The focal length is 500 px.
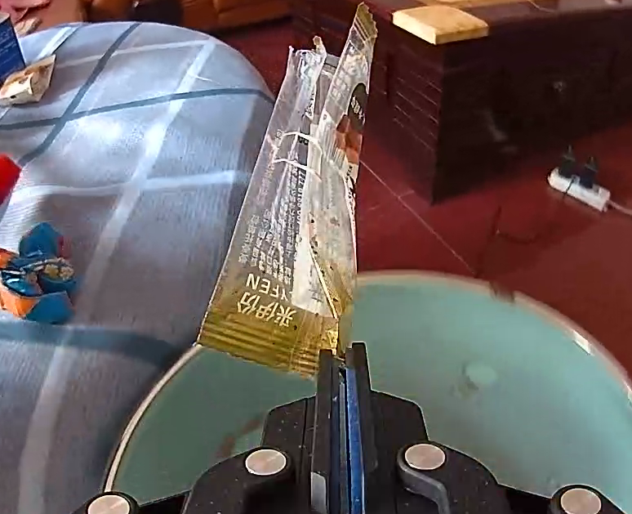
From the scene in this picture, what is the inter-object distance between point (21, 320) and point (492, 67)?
1.02 meters

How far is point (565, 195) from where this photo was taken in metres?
1.16

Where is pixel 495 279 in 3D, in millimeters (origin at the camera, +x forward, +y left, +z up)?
(994, -368, -47)

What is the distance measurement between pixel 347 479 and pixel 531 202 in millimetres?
1197

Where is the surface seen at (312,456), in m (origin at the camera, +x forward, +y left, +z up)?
(0.082, 0.001, -0.034)

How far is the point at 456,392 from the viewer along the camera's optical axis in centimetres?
26.6

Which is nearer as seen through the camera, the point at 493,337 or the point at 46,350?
the point at 46,350

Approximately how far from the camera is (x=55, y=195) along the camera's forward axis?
271mm

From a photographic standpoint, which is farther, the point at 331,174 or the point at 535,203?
the point at 535,203

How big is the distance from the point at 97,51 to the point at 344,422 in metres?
0.47

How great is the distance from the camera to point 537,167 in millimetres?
1234

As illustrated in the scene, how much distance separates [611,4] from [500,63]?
1.539 ft

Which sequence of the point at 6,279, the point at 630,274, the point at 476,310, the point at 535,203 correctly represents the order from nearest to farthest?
the point at 6,279
the point at 476,310
the point at 630,274
the point at 535,203

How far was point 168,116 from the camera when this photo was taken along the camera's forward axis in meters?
0.32

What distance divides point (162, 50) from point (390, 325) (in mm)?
324

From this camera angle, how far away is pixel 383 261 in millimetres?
1055

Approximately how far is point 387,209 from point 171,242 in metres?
0.97

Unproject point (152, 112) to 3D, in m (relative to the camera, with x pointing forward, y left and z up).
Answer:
(0.328, 0.114, 0.099)

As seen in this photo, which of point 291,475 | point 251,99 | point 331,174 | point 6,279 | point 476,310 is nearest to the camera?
point 291,475

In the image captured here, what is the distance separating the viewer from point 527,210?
1127 mm

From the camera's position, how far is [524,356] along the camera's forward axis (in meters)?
0.22

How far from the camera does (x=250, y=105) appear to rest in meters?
0.32

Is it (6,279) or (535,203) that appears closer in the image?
(6,279)
